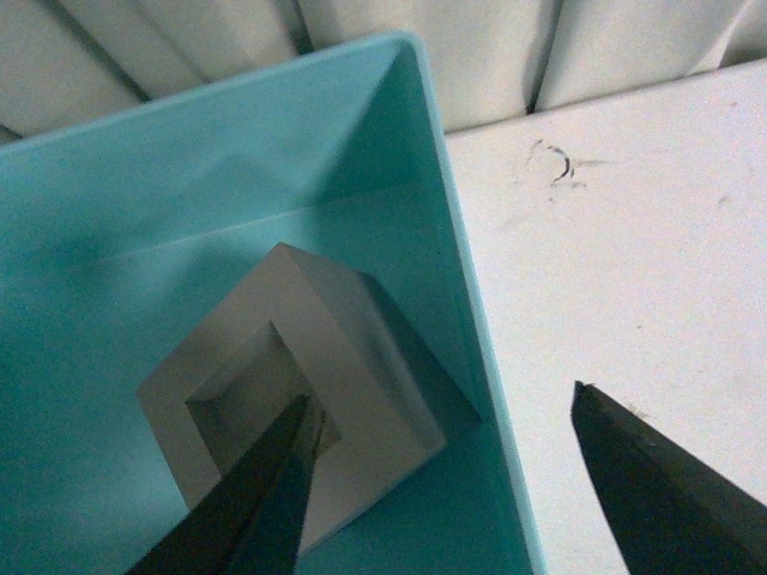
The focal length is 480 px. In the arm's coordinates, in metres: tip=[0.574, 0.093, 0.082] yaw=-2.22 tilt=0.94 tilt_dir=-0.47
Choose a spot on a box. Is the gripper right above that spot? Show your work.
Box: pixel (139, 210)
Where the gripper would land: (455, 439)
Gap right in the image ≈ -0.176 m
Gap up in the image ≈ 0.129 m
Image right, in the arm's axes = (cos(yaw), sin(yaw)) = (cos(-2.22), sin(-2.22)) = (-0.605, -0.797)
Image up, in the arm's axes = (-sin(yaw), cos(yaw)) = (0.797, -0.605)
Move = gap right * image right + gap up * image up = -0.176 * (-0.605, -0.797) + 0.129 * (0.797, -0.605) = (0.209, 0.062) m
Target = tip + move = (0.574, 0.093) + (0.209, 0.062) = (0.783, 0.155) m
Distance to move = sqrt(0.209^2 + 0.062^2) = 0.218 m
Lined up (within 0.02 m)? 0.218 >= 0.02, so no
